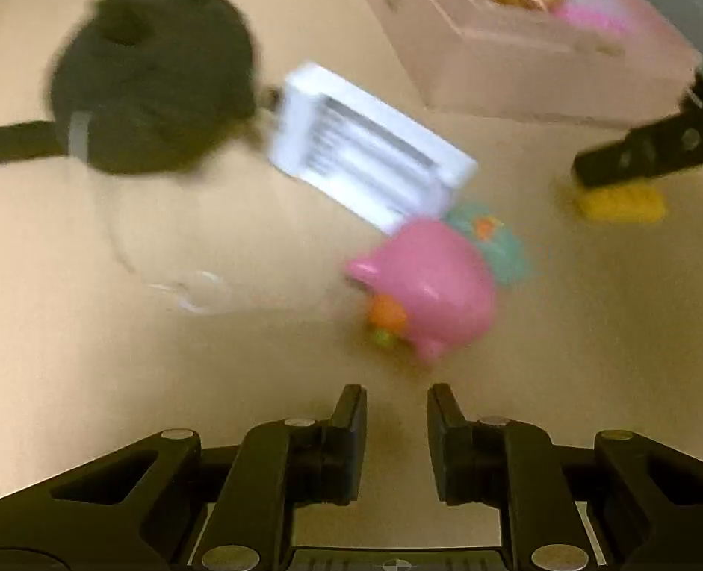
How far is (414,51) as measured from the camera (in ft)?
0.97

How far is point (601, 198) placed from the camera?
0.27m

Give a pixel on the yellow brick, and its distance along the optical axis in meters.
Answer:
(620, 205), 0.267 meters

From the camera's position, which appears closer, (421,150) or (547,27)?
(421,150)

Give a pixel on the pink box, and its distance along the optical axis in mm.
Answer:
(514, 69), 277 mm

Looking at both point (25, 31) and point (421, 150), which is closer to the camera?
point (421, 150)

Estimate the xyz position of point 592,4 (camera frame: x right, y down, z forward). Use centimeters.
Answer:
(19.5, -23.3, 38.6)

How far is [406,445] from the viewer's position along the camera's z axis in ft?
0.60

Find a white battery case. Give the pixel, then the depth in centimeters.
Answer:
(369, 151), 20.8 centimeters

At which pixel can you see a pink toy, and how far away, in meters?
(432, 291), 0.177 meters

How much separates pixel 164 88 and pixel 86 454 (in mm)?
121

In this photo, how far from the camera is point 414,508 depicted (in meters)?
0.17

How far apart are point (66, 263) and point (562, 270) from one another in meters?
0.21

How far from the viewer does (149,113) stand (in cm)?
17.3

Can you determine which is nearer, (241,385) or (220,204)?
(241,385)

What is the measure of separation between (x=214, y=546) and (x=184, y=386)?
117 mm

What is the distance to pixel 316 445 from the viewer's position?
10.0 centimetres

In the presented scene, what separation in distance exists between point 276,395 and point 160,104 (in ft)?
0.34

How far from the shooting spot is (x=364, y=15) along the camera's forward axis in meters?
0.34

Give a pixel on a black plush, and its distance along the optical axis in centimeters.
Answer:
[154,69], 16.9 centimeters

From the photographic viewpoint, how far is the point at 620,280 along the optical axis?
0.26 metres

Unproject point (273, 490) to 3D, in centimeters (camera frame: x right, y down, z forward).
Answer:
(-1.2, 3.0, 7.7)

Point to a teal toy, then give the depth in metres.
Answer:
[486,233], 0.201 metres
